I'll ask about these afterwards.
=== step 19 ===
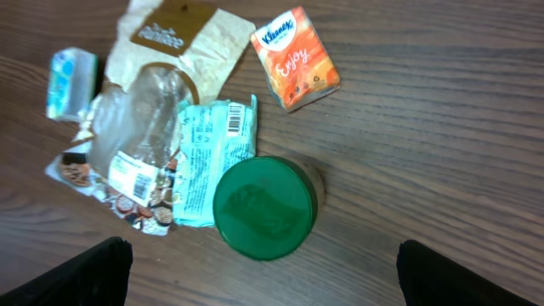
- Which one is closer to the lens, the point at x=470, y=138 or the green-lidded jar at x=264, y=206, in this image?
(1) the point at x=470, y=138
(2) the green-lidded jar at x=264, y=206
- (2)
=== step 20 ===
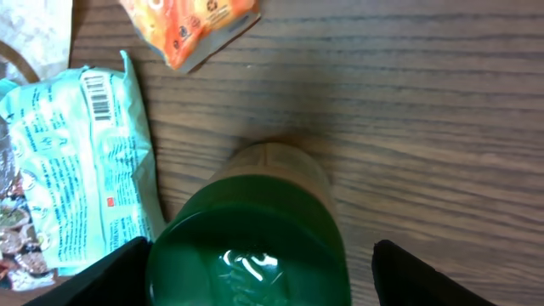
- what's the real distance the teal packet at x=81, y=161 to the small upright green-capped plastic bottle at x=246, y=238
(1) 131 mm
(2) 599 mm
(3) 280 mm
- (1)
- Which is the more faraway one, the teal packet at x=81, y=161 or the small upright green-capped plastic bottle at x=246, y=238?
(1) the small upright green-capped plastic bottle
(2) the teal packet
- (2)
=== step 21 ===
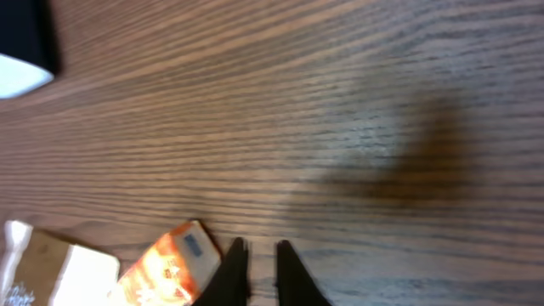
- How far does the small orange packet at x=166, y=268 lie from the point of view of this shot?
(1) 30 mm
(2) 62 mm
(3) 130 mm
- (3)
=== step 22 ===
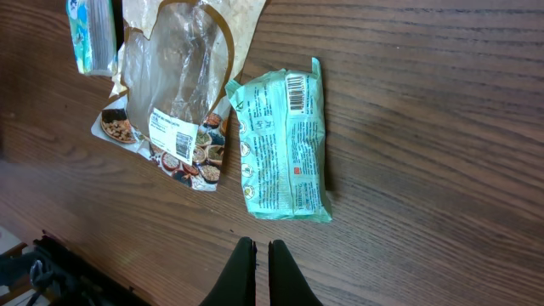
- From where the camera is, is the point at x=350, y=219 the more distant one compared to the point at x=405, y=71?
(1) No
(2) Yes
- (2)
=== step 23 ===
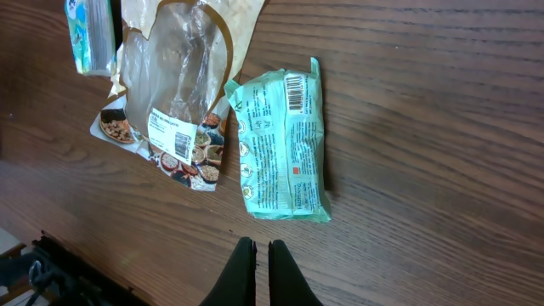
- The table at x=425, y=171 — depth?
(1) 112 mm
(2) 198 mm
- (2)
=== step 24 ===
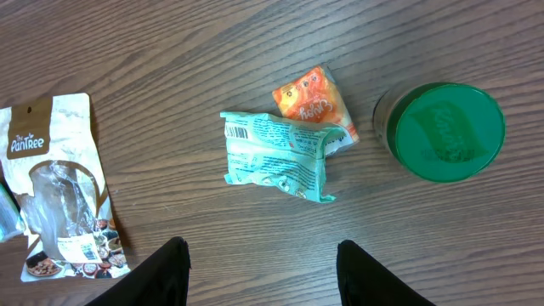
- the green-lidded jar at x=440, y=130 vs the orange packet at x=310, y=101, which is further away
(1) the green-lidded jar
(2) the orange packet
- (2)
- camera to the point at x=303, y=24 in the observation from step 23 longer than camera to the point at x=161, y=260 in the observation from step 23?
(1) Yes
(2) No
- (2)
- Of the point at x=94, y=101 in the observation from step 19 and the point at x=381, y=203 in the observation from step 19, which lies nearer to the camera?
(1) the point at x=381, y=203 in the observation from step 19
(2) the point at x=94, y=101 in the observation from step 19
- (1)
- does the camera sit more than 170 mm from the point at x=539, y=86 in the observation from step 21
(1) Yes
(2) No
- (2)
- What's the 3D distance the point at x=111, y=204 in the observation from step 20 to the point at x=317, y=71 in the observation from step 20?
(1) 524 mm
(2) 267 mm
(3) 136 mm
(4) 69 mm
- (3)
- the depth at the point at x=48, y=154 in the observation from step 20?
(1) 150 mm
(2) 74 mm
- (1)
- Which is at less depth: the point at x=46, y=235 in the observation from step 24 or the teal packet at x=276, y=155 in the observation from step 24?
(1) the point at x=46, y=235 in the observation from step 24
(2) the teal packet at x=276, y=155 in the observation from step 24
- (2)
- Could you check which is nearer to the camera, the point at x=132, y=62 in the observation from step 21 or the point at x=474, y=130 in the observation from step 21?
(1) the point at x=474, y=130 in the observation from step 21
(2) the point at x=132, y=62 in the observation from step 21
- (1)
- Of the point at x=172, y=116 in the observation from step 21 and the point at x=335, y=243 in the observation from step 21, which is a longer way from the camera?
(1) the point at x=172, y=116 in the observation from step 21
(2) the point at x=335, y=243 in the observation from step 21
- (1)
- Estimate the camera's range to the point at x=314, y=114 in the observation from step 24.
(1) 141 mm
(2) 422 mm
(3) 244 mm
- (3)
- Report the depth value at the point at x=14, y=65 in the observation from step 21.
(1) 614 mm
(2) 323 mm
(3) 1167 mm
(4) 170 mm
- (4)
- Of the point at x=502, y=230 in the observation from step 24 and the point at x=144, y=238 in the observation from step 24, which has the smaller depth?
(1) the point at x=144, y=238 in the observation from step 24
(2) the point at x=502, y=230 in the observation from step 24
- (2)
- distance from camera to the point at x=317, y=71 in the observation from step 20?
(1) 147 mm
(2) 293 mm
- (1)
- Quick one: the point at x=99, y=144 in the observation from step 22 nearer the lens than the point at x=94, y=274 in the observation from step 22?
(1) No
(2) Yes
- (2)
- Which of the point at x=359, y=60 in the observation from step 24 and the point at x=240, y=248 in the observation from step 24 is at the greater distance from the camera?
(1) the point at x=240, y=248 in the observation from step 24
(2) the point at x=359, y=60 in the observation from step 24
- (1)
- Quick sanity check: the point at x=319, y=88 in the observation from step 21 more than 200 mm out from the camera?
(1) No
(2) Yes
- (1)
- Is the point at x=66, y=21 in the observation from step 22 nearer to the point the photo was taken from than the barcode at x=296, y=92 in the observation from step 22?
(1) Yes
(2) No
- (2)
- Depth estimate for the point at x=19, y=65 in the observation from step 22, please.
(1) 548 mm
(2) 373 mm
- (2)
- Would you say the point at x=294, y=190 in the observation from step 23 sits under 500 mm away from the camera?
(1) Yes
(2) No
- (1)
